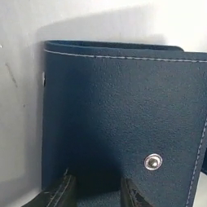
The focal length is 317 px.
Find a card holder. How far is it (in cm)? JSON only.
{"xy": [120, 111], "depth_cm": 13.8}
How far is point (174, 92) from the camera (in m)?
0.14
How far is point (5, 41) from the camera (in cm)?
12.3
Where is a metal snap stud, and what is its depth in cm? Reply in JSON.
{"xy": [152, 161], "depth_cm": 15.3}
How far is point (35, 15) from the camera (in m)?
0.13
